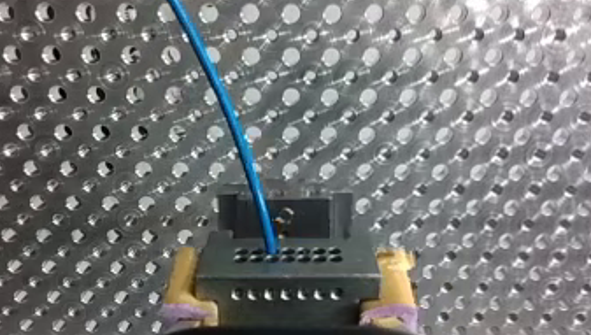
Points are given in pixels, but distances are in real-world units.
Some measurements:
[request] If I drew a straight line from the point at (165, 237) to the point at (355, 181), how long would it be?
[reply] The 3D distance between the point at (165, 237) and the point at (355, 181) comes to 11.0 centimetres.
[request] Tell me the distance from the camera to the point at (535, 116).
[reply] From the lens, the point at (535, 116) is about 27.3 centimetres away.
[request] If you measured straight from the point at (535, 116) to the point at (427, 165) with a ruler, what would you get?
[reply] The vector from the point at (535, 116) to the point at (427, 165) has a length of 5.8 centimetres.
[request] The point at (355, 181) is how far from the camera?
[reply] From the viewpoint of this photo, the point at (355, 181) is 28.4 centimetres away.
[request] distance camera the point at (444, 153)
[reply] The point at (444, 153) sits 27.9 centimetres from the camera.
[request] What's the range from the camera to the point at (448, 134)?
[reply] Measured from the camera, the point at (448, 134) is 27.6 centimetres away.
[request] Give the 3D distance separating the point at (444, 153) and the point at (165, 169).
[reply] Straight-line distance, the point at (444, 153) to the point at (165, 169): 14.7 centimetres.
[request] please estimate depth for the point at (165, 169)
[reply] The distance between the lens and the point at (165, 169) is 28.0 centimetres.
